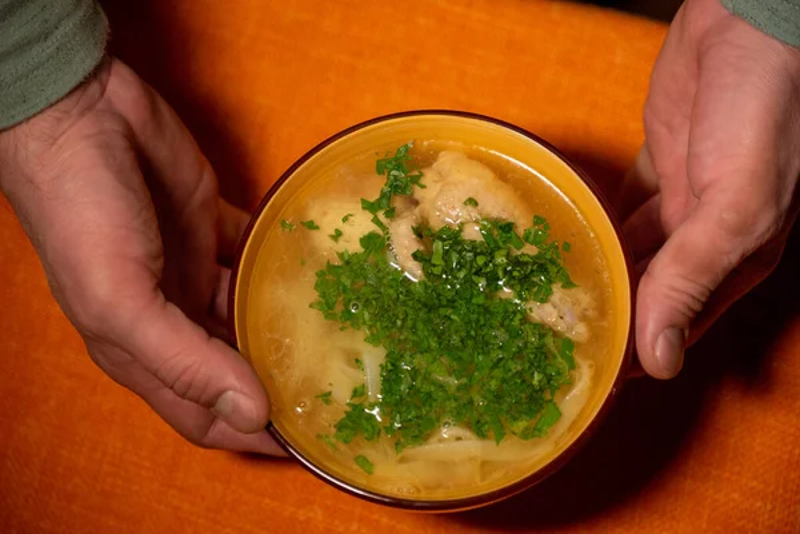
Query: Say whether the chicken piece @ (452, 207) sits closer to the lens than the spot at (632, 116) does. True or false?
Result: True
Query: Say whether the bowl rim @ (511, 486) sits closer to the lens than the spot at (658, 116) does. True or false?
Result: True
Query: Say whether the spot at (467, 60) sits closer to the lens than the spot at (564, 266) does. True or false?
Result: False
Query: How far away from the viewer does the yellow bowl @ (494, 143) sit? I need it in centimetres. Reply in plain English.
Result: Estimated at 45.5 centimeters.
